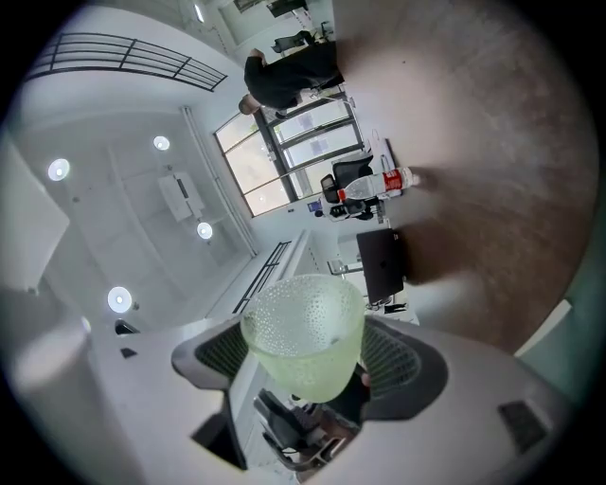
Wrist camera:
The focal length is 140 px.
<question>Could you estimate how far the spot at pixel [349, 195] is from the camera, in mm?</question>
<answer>404 millimeters.</answer>
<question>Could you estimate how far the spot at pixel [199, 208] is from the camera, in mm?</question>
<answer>3785 millimeters.</answer>
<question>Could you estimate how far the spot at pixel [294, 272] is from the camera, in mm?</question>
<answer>2941 millimeters.</answer>
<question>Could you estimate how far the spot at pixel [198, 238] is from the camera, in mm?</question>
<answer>3961 millimeters.</answer>
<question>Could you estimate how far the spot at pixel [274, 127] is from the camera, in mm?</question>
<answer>3400 millimeters.</answer>
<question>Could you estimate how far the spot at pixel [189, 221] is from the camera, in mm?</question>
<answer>3680 millimeters.</answer>
